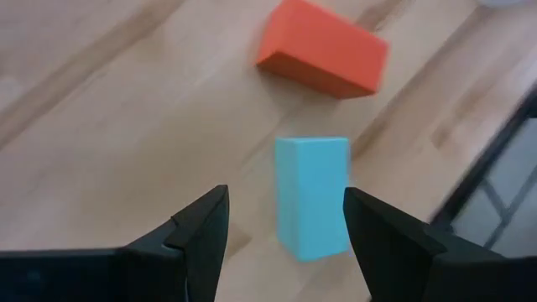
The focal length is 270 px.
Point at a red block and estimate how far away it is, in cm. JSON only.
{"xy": [322, 47], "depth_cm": 13.1}
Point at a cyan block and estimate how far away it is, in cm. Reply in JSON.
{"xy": [313, 195], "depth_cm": 13.5}
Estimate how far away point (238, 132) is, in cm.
15.0
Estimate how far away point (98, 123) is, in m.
0.126
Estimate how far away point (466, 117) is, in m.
0.214
